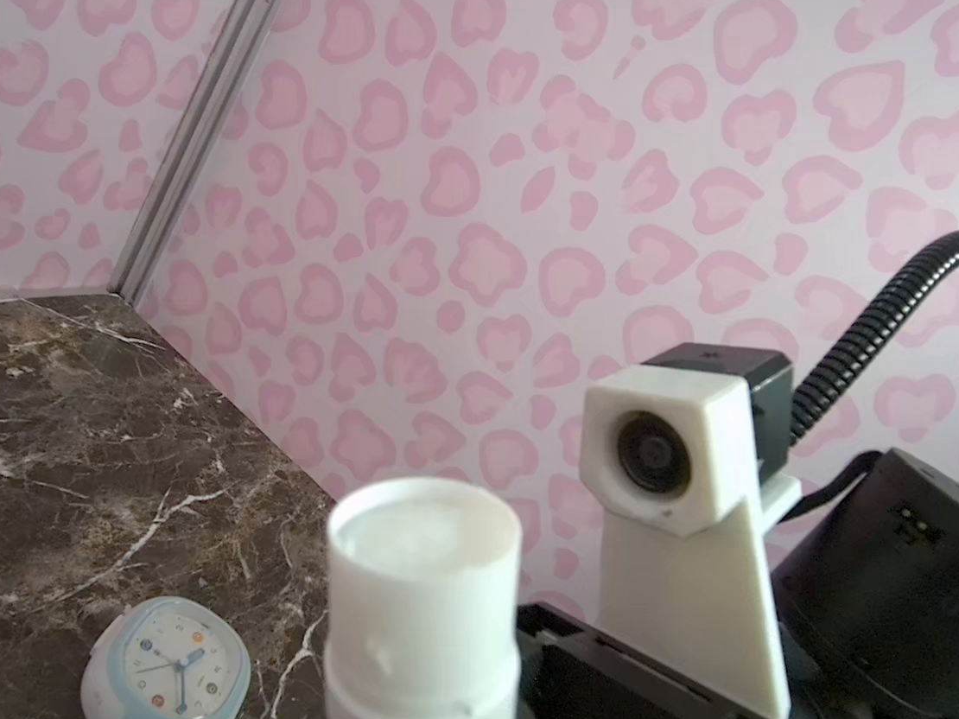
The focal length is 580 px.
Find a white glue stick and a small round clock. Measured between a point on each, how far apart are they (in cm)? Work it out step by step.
White glue stick: pixel (422, 664), depth ≈ 6.5 cm
Small round clock: pixel (168, 674), depth ≈ 38.0 cm
Offset across the image ≈ 21.3 cm
Depth offset = 38.0 − 6.5 = 31.5 cm
Straight-line distance = √(offset across the image² + depth offset²) = √(21.3² + 31.5²) = 38.0 cm
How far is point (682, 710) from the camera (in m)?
0.130
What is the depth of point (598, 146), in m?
0.610
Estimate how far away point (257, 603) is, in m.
0.508
